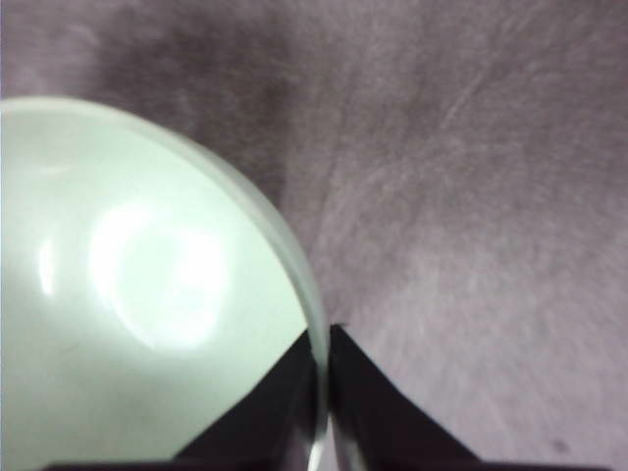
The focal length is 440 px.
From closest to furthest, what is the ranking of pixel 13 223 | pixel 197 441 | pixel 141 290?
1. pixel 197 441
2. pixel 13 223
3. pixel 141 290

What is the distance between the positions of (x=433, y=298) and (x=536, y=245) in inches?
1.55

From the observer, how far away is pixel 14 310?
146mm

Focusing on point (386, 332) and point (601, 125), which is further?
point (386, 332)

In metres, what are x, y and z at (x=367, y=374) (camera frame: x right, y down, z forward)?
(0.010, 0.030, 0.095)

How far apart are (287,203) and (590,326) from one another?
0.379 feet

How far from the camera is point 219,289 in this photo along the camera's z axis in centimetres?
15.7

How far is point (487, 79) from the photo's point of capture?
0.463ft

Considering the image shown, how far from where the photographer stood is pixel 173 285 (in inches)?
6.26

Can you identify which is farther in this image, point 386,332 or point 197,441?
point 386,332

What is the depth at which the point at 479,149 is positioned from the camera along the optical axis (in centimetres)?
14.7

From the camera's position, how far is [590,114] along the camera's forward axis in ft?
0.459

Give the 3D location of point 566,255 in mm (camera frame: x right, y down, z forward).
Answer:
(83, 7, 152)

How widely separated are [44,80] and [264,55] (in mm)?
81

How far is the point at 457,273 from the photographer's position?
0.159 metres

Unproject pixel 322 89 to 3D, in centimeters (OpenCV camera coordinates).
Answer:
(0.0, -4.8, 14.8)

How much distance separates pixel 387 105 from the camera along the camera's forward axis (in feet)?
0.482

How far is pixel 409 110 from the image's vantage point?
0.481ft

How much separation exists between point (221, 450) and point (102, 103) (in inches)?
5.35

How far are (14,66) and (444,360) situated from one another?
191 mm

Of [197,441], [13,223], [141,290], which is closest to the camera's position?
[197,441]

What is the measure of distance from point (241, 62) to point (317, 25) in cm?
2.8
